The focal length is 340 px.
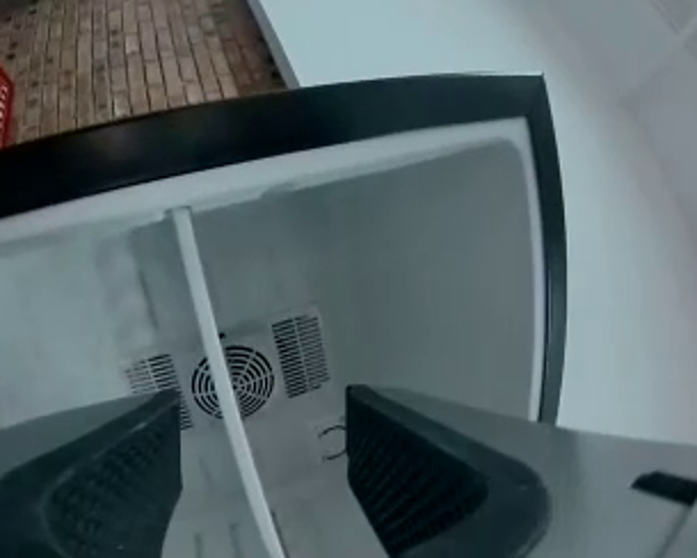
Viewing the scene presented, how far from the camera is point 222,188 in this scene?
0.309 ft

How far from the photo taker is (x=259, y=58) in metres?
1.006

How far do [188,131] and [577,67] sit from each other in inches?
79.60

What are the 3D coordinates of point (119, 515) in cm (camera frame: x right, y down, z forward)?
(-4.8, 5.7, 6.1)

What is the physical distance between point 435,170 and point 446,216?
27 millimetres

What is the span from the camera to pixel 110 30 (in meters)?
0.839

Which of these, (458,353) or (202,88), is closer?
(458,353)

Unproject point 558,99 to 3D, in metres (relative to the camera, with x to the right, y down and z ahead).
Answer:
(0.899, -0.696, 1.253)

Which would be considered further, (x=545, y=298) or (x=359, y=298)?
(x=359, y=298)

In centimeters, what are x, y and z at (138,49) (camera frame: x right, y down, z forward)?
(-68.5, -77.6, 85.9)

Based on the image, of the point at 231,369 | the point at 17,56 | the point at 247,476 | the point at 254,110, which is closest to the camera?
the point at 254,110

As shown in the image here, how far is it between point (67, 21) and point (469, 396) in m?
1.600

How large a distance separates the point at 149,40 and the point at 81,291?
1145mm

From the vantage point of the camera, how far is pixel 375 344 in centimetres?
32.8

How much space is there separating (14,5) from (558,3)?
2.695 metres

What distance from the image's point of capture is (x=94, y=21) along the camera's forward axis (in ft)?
2.711

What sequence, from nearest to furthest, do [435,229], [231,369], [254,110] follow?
[254,110], [435,229], [231,369]

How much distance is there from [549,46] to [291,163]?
6.357 feet

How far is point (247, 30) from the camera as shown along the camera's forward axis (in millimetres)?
1024

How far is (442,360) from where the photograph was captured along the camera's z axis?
0.798 feet

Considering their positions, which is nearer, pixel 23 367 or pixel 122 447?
pixel 122 447

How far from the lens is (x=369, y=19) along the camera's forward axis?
102.5cm

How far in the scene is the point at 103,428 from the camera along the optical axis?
0.199 feet
